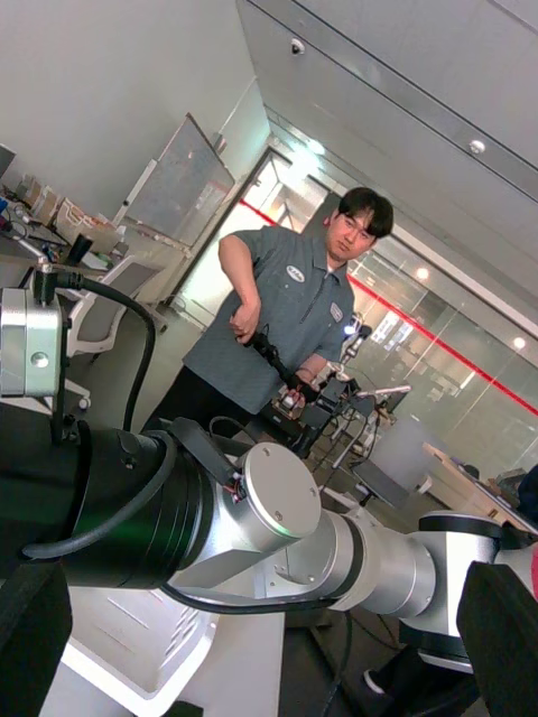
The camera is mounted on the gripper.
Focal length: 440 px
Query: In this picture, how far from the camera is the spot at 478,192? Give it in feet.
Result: 11.7
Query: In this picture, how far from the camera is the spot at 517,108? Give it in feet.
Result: 8.3
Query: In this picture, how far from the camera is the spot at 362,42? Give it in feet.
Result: 9.4
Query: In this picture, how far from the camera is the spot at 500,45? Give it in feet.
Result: 7.4
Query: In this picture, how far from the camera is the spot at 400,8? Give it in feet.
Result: 8.0
